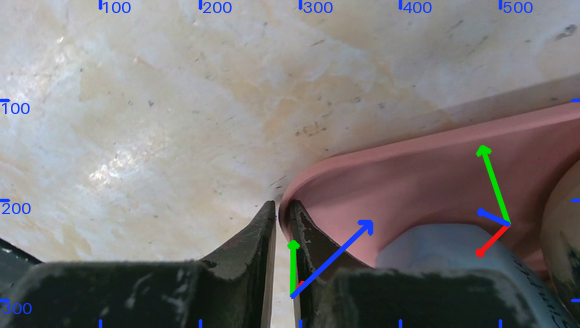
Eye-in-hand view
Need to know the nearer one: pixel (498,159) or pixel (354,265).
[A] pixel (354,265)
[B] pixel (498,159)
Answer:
[A] pixel (354,265)
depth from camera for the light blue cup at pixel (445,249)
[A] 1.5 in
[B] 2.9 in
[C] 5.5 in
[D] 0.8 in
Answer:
[C] 5.5 in
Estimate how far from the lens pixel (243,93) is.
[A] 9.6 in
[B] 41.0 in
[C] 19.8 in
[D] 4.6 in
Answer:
[D] 4.6 in
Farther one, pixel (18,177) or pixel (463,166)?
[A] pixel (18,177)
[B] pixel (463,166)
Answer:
[A] pixel (18,177)
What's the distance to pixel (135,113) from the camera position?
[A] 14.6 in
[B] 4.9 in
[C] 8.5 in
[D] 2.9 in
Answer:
[B] 4.9 in
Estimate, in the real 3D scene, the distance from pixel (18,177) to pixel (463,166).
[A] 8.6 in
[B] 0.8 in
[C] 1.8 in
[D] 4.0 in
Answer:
[A] 8.6 in
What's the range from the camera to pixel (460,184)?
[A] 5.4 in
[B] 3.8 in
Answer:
[A] 5.4 in
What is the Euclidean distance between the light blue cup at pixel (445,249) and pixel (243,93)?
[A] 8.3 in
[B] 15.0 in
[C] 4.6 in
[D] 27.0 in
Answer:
[C] 4.6 in
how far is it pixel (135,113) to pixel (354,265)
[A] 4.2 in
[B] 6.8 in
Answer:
[A] 4.2 in
